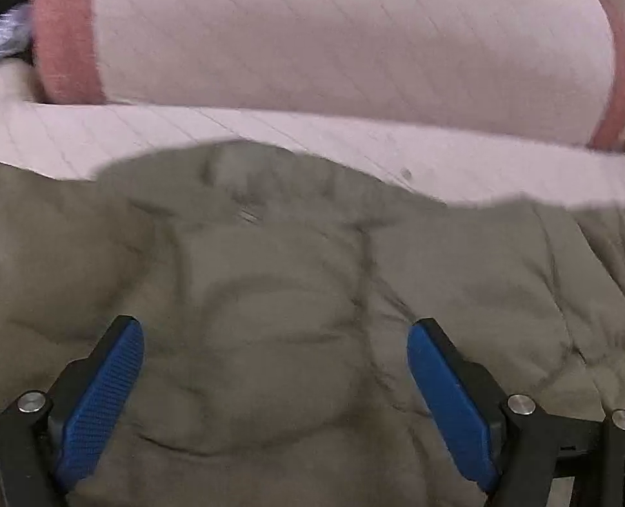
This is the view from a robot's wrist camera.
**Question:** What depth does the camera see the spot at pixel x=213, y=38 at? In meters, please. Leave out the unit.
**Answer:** 0.322

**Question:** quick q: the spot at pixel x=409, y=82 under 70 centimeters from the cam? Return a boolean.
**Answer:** True

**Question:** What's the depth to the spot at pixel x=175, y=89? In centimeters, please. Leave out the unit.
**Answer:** 35.3

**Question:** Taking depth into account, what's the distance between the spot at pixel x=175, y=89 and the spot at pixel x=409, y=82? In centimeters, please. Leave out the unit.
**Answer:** 24.0

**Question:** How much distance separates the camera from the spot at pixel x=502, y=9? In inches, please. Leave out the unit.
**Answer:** 13.3

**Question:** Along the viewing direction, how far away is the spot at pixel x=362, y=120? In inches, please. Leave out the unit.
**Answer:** 15.4

